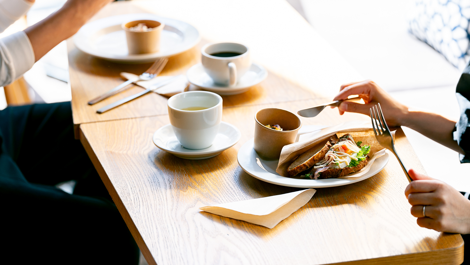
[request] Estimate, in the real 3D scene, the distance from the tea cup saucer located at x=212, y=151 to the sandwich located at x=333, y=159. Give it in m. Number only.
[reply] 0.20
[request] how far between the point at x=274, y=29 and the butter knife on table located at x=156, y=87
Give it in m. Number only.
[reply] 0.48
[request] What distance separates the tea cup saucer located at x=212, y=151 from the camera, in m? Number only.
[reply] 1.03
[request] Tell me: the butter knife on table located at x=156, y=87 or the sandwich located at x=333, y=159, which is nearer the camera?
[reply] sandwich
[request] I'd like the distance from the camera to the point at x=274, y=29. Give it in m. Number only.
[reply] 1.64
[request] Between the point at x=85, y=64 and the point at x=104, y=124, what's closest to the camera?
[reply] point at x=104, y=124
